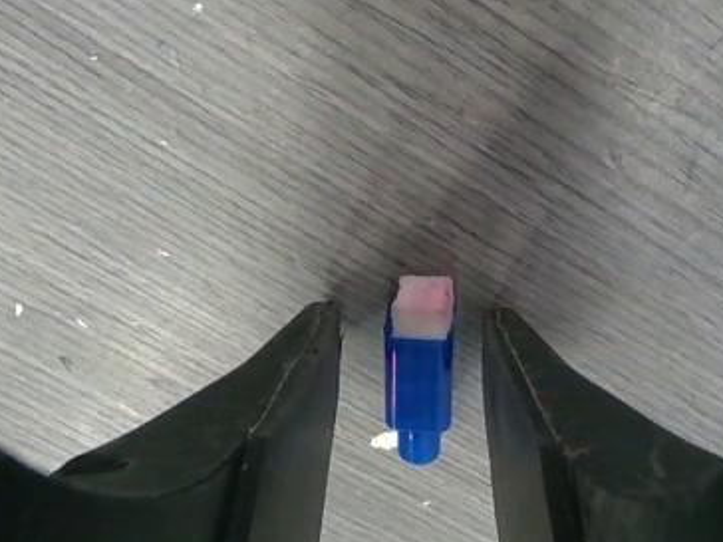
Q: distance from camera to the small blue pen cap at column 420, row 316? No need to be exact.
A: 14 cm
